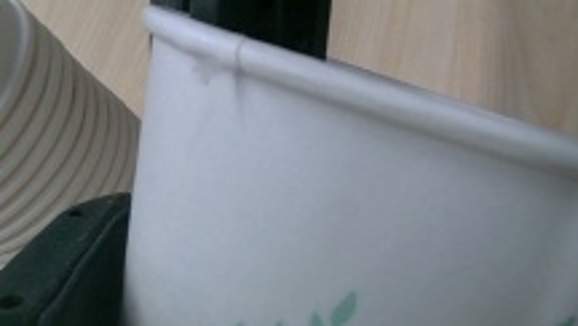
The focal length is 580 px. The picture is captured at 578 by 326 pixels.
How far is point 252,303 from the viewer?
0.058m

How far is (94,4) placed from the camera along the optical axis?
332 millimetres

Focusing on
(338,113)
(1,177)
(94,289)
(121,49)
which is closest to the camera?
(338,113)

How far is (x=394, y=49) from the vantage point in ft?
0.786

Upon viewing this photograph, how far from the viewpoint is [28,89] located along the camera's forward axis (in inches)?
6.01

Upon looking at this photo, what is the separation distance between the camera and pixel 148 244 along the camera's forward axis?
0.067m

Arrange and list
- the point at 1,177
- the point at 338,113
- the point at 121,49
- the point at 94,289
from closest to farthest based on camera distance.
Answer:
the point at 338,113 → the point at 94,289 → the point at 1,177 → the point at 121,49

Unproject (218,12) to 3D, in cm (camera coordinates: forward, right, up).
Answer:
(7.4, -0.9, 1.9)

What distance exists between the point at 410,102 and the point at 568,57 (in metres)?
0.188

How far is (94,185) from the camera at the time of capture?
176mm

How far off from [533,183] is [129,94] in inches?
9.99

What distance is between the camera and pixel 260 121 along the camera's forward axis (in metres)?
0.053

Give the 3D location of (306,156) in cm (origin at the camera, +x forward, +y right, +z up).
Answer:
(5.2, 0.2, 0.1)

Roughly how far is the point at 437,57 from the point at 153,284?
0.188 m

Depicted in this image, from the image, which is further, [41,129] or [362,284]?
[41,129]

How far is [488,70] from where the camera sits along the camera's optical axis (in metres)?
0.219

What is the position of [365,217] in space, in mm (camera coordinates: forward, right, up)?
(52, 7, -5)

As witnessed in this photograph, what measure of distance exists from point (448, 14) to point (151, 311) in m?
0.205

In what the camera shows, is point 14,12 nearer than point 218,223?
No

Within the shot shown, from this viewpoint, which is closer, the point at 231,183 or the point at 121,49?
the point at 231,183

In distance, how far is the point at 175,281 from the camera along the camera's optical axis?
6.3 centimetres

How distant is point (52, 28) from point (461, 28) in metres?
0.230

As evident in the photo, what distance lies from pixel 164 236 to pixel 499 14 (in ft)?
0.666
